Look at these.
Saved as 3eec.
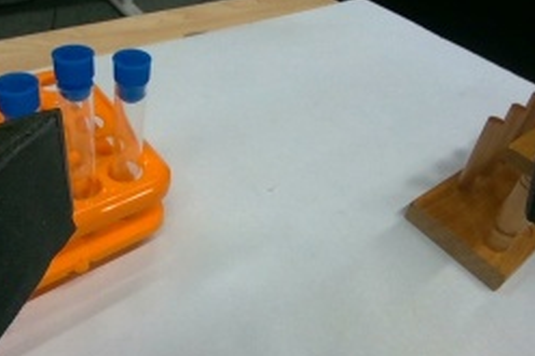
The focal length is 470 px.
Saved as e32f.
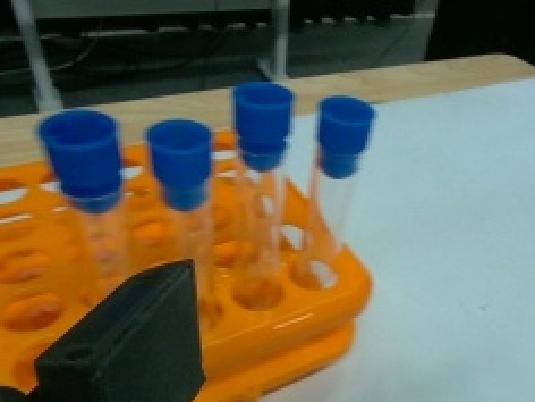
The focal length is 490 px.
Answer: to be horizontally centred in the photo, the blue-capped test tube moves left.
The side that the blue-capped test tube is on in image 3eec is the left.
